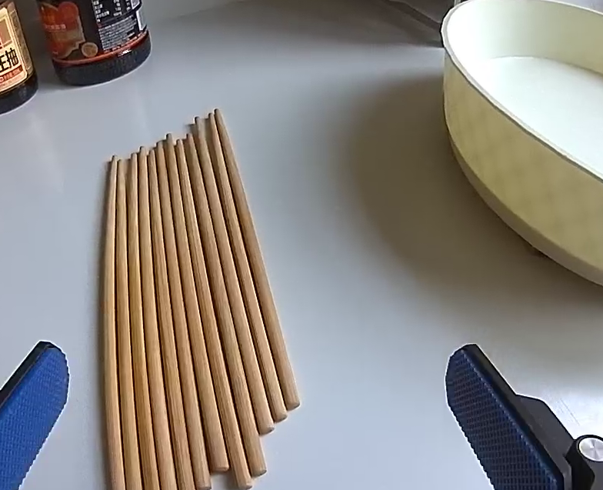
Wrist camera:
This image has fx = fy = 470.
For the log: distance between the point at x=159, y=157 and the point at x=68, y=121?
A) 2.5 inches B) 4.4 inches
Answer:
B
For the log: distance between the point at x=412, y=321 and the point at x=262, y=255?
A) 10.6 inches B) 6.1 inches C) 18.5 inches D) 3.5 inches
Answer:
D
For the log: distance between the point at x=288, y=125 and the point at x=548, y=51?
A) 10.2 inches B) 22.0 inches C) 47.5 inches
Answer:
A
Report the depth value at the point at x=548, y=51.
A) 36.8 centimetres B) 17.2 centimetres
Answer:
A
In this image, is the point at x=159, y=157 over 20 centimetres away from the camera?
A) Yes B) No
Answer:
A
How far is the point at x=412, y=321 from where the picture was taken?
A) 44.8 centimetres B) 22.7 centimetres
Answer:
B
